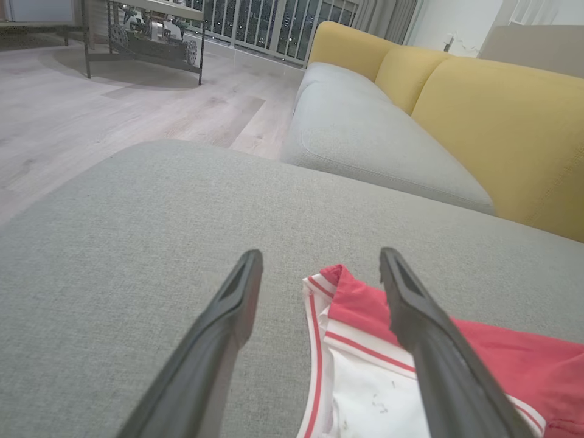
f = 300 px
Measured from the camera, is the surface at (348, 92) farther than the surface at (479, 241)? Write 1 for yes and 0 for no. 1
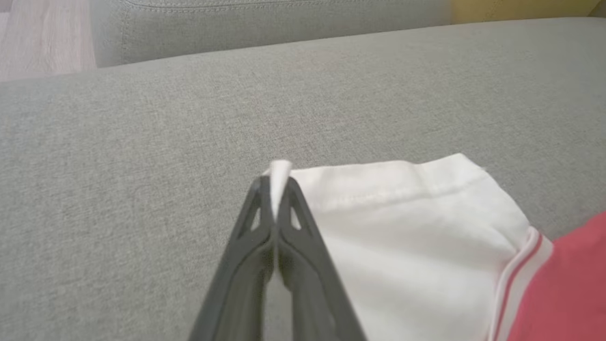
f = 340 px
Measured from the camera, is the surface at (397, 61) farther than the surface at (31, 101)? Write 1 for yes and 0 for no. 1
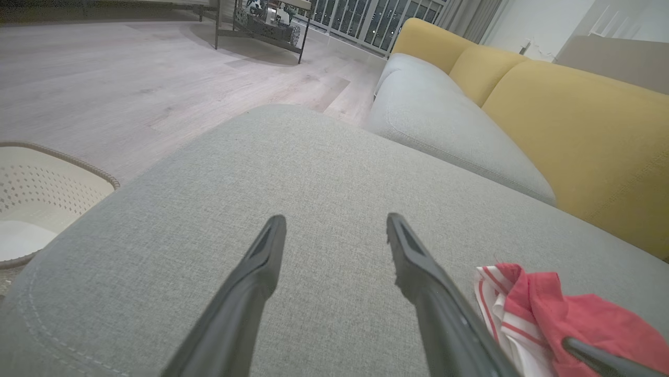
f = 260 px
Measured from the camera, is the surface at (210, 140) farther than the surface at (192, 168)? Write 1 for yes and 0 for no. 1
